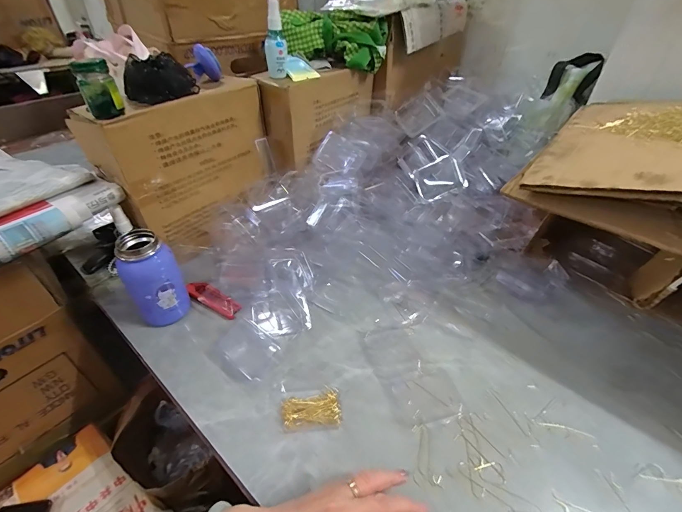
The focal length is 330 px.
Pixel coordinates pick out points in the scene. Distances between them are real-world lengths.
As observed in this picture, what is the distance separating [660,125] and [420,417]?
1.770 feet

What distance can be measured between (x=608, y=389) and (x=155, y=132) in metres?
0.739

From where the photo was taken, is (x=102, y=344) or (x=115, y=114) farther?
(x=102, y=344)

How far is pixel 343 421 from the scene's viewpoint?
1.327 feet

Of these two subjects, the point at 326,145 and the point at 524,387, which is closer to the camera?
the point at 524,387

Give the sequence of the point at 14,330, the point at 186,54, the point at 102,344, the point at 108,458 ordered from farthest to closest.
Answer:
the point at 102,344 > the point at 186,54 > the point at 108,458 > the point at 14,330

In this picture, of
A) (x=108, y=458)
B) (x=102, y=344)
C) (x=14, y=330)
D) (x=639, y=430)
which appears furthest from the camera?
(x=102, y=344)

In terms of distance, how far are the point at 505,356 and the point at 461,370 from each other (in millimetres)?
73

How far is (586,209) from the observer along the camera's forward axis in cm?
45.3

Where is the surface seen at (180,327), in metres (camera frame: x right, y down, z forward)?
(-0.254, 0.113, 0.512)

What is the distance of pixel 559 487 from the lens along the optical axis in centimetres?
36.2

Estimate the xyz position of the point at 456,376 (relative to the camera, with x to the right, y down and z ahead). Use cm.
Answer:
(15.8, 16.5, 45.8)

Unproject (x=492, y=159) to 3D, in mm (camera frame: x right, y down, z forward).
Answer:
(325, -208, 728)

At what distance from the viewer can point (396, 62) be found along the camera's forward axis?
75.5 cm

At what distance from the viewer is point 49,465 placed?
0.595 metres

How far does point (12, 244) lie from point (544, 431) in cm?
70.4

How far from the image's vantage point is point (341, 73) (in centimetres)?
68.8

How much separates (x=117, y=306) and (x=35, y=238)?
15.1 centimetres

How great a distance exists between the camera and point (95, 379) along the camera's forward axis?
0.657m

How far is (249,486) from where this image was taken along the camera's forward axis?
0.348m

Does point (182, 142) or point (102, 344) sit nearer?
point (182, 142)

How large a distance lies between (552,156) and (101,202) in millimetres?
681

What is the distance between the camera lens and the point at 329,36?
685 millimetres
